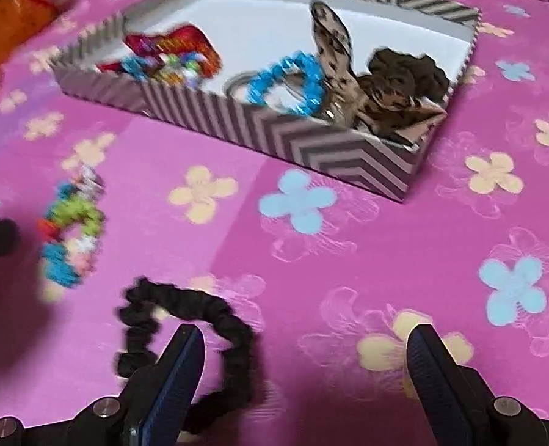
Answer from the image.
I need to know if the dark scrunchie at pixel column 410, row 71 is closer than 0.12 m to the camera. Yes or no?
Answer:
No.
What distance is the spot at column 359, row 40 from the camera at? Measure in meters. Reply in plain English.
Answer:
In this image, the depth of the spot at column 359, row 40 is roughly 0.295 m.
